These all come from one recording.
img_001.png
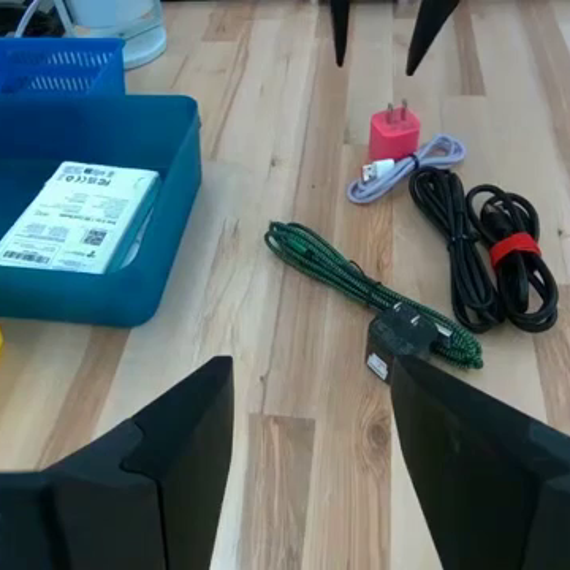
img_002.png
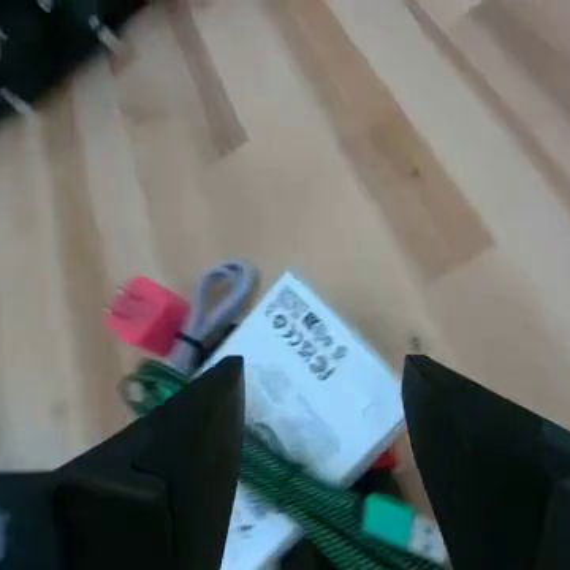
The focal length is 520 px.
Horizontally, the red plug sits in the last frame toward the left.
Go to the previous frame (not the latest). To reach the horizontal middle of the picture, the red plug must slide left.
